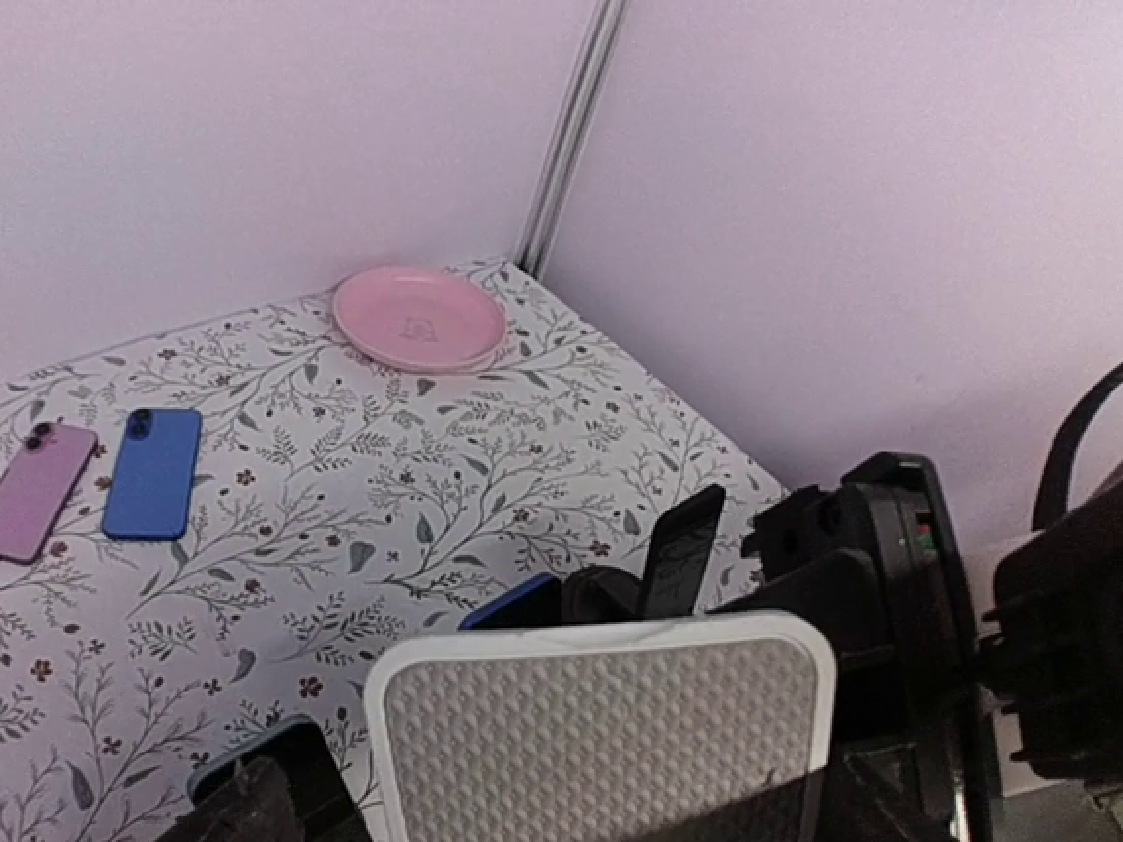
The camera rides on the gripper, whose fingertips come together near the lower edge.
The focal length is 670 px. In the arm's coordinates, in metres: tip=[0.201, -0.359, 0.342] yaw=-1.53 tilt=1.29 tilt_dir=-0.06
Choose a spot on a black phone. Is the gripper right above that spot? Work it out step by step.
Black phone: pixel (683, 536)
Spot straight below the gripper: (554, 801)
Error right in the image ≈ 0.153 m
Error up in the image ≈ 0.254 m
Image right, in the arm's axes = (cos(yaw), sin(yaw)) = (cos(-1.53), sin(-1.53)) = (0.041, -0.999)
Image up, in the arm's axes = (-sin(yaw), cos(yaw)) = (0.999, 0.041)
Move = error right * image right + error up * image up = 0.153 * (0.041, -0.999) + 0.254 * (0.999, 0.041) = (0.260, -0.142) m
Target = tip + move = (0.201, -0.359) + (0.260, -0.142) = (0.461, -0.501) m
Length of the move = sqrt(0.260^2 + (-0.142)^2) = 0.296 m
Lined up (within 0.02 m)? 0.296 >= 0.02, so no
